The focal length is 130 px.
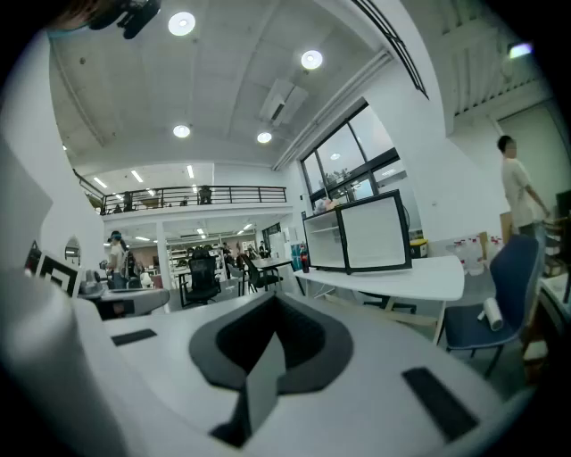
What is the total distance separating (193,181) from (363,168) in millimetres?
5982

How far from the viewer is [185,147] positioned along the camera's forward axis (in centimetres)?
411.8

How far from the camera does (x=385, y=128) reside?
2.350 meters

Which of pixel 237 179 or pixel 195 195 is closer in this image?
pixel 195 195

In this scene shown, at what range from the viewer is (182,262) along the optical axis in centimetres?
407.7

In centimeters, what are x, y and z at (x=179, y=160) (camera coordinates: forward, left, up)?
(434.8, 392.1, 270.4)

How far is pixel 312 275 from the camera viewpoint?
106.4 centimetres

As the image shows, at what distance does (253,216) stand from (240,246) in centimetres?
140.1

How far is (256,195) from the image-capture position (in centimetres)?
564.2

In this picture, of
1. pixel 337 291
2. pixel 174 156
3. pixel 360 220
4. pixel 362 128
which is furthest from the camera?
pixel 174 156

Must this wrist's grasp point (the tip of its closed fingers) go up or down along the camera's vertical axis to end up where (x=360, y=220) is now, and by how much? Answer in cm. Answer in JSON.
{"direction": "up", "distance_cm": 10.4}

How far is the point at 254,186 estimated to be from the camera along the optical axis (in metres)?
5.625

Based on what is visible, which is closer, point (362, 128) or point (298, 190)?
point (362, 128)

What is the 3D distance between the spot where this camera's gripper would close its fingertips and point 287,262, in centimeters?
221.5

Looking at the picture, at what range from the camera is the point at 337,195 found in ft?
14.185

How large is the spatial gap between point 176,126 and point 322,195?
5.598 m

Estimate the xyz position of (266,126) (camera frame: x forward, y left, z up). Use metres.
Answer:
(4.324, 0.444, 3.786)

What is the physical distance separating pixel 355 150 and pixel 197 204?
5667 mm

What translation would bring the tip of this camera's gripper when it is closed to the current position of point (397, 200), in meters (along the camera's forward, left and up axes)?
(0.523, -0.701, 0.214)

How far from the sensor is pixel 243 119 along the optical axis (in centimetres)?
388.7

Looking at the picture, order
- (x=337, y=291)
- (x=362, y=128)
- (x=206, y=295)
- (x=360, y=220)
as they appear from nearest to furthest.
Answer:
(x=360, y=220)
(x=337, y=291)
(x=206, y=295)
(x=362, y=128)

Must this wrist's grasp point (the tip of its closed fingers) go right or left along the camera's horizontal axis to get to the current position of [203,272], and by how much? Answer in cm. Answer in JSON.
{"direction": "left", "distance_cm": 136.3}

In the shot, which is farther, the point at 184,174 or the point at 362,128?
the point at 184,174

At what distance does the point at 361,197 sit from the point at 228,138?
5240 mm

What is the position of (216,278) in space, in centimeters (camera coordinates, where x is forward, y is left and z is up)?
(219.5, 109.8, -90.5)

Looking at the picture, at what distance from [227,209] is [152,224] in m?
2.794

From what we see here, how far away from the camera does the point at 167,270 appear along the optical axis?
3555 mm
